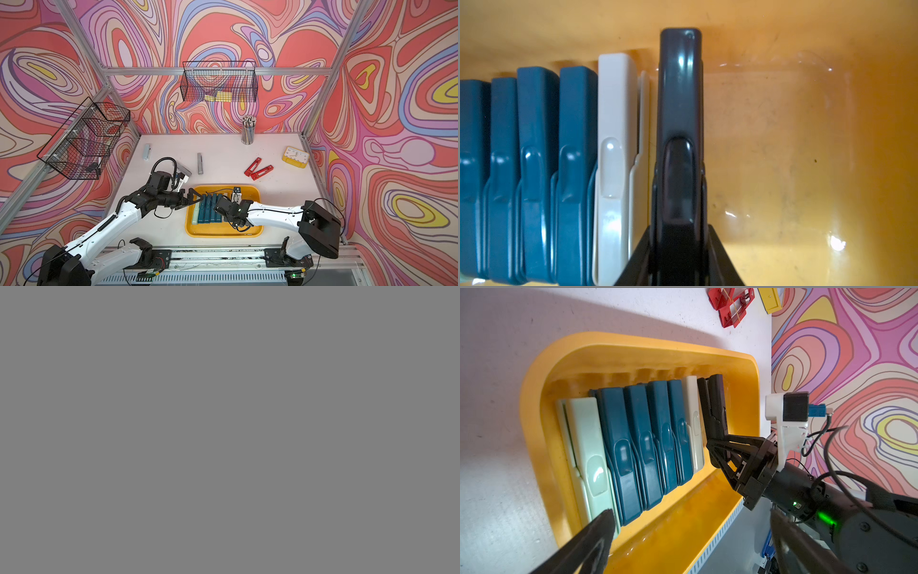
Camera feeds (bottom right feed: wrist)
<question>what depth is pixel (760, 318) at
(Unit: inches) Digits only.</question>
<answer>19.2</answer>
<question>What's the camera's distance to the pale green pliers at (585, 441) in inches? Digits only.</question>
<answer>5.3</answer>
<question>How far into the scene is pixel (670, 543), counting from the camera in inches? Digits only.</question>
<answer>8.6</answer>
<question>Report the depth value at pixel (593, 396). (Unit: inches) Digits only.</question>
<answer>6.0</answer>
<question>Taking depth into account, what's the distance between pixel (800, 382) and the beige pliers at (692, 412) in inches? Digits only.</question>
<answer>22.7</answer>
